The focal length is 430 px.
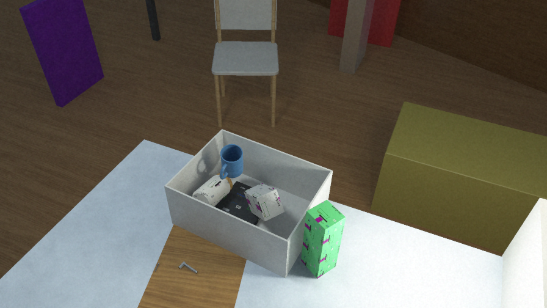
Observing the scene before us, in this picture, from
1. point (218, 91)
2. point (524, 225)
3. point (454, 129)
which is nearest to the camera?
point (524, 225)

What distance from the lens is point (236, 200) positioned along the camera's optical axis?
139.4cm

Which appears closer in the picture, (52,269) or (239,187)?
(52,269)

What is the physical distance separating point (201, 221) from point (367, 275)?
1.655 feet

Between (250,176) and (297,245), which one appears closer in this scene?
(297,245)

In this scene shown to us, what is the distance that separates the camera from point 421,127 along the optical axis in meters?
2.388

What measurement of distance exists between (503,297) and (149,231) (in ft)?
3.375

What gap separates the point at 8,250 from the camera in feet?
7.459

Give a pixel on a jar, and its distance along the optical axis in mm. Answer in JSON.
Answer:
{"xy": [213, 190], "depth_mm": 1322}

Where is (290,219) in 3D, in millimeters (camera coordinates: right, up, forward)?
(55, -209, 1367)

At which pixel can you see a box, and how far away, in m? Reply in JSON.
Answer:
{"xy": [322, 238], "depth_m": 1.092}

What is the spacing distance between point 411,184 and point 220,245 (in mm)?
1347

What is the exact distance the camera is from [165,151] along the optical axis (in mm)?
1595

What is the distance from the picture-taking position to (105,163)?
2777 millimetres

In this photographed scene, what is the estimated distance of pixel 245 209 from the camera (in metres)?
1.366

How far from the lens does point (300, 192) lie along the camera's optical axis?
142.3 centimetres

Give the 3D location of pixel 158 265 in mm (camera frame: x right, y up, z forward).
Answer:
(-331, -320, 1233)

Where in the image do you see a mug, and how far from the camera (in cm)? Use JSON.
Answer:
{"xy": [231, 156], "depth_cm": 139.9}

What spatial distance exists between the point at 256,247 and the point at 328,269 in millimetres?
217

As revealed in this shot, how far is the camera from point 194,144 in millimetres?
2933
